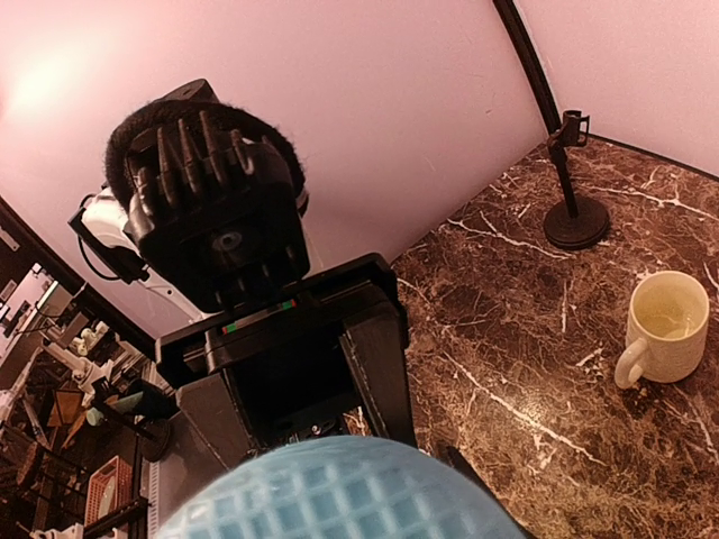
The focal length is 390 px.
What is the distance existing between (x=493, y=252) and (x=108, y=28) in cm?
74.9

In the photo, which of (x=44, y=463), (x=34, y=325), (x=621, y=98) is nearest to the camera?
(x=621, y=98)

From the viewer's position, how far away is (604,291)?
1.452ft

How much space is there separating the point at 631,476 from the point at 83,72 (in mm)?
927

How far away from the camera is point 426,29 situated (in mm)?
617

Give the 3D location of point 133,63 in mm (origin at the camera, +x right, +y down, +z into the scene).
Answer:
(-353, -339, 499)

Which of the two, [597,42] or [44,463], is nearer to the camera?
[597,42]

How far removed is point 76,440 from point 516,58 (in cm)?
338.8

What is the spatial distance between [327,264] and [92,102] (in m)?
0.539

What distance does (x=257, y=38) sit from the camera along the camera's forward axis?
1.794ft

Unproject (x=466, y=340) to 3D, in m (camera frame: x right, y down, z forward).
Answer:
(0.169, 0.101, 0.530)

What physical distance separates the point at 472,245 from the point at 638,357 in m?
0.387

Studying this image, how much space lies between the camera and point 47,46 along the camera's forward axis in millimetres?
431

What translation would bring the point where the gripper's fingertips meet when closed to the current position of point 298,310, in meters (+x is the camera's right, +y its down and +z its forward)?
(-0.019, -0.037, 0.047)

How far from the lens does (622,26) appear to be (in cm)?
42.2

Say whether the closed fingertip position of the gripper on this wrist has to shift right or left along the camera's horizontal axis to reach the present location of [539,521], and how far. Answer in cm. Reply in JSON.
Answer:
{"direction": "right", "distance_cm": 19.7}

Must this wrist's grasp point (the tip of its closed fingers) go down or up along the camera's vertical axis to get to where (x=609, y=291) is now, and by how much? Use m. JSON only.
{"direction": "up", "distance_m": 0.024}

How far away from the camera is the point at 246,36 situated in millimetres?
539

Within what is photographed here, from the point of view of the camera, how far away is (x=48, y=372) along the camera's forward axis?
2.363 meters

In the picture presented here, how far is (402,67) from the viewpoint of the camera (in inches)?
25.17

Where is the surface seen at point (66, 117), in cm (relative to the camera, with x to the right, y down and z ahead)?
(-47.9, -26.0, 49.7)

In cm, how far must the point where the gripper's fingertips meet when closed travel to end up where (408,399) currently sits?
3.3

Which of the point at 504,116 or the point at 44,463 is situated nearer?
the point at 504,116

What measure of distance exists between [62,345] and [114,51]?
0.685m

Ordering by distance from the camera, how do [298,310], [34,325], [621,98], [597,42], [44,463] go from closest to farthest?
[298,310] → [597,42] → [621,98] → [34,325] → [44,463]

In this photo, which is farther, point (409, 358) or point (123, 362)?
point (123, 362)

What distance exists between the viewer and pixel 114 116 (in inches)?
20.72
